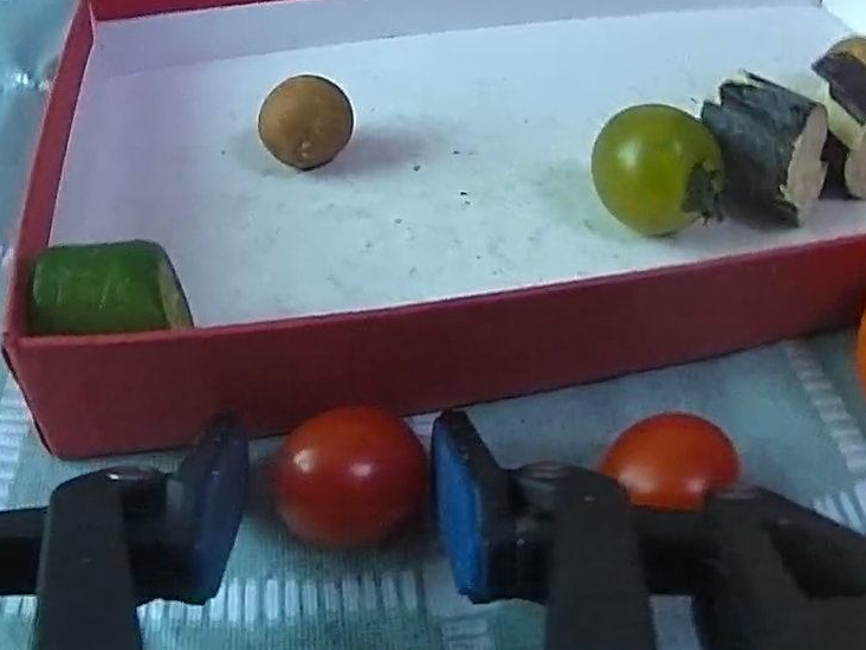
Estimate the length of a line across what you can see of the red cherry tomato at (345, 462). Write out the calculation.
True size ≈ 2.4 cm
Opposite edges: (335, 408), (363, 547)
Size in pixels = √((363 − 335)² + (547 − 408)²) = 142 px
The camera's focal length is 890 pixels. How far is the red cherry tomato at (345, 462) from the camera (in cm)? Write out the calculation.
Depth = focal length × true size / size in pixels = 890 × 2.4 / 142 = 15.0 cm
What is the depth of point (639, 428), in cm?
14.8
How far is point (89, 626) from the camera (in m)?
0.07
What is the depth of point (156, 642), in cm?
13.6
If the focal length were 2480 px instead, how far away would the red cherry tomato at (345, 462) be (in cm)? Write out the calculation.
Depth = focal length × true size / size in pixels = 2480 × 2.4 / 142 = 41.9 cm
